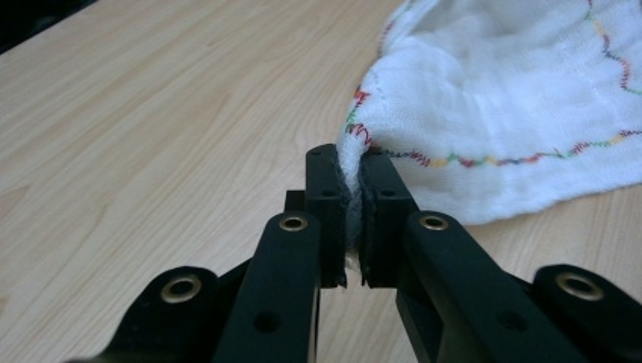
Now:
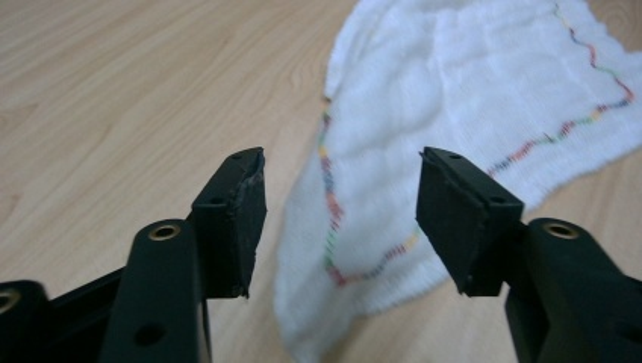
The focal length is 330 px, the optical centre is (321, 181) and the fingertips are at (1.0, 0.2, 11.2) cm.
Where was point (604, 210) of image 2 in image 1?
out of view
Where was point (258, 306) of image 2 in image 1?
out of view
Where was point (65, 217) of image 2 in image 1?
[58, 322]
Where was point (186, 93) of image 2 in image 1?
[185, 163]
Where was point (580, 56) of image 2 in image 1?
[611, 76]
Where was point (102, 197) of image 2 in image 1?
[97, 295]
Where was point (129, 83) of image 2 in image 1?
[124, 156]
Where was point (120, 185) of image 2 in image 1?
[117, 278]
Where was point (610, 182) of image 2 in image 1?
out of view
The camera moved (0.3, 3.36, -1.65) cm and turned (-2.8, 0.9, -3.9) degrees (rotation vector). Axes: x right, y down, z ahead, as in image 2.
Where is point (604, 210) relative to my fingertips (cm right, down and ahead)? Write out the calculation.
In image 1: out of view, so can't triangulate
Depth by eye ≈ 17.0 cm
Right of the camera ≈ 14.8 cm
Down from the camera ≈ 1.5 cm
From the fingertips = (right, down, depth) - fingertips = (14.8, 1.5, 17.0) - (1.0, 0.2, 11.2) = (13.8, 1.3, 5.8) cm
Between the fingers? no
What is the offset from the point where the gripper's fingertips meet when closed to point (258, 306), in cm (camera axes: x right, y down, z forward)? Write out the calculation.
In image 1: out of view, so can't triangulate
Depth by eye ≈ 15.2 cm
Right of the camera = (x - centre x) · depth / focal length = (258 - 321) · 15.2 / 330 = -2.9 cm
Down from the camera = (y - centre y) · depth / focal length = (306 - 181) · 15.2 / 330 = 5.8 cm
From the fingertips = (right, down, depth) - fingertips = (-2.9, 5.8, 15.2) - (1.0, 0.2, 11.2) = (-3.9, 5.6, 4.0) cm
Between the fingers? no
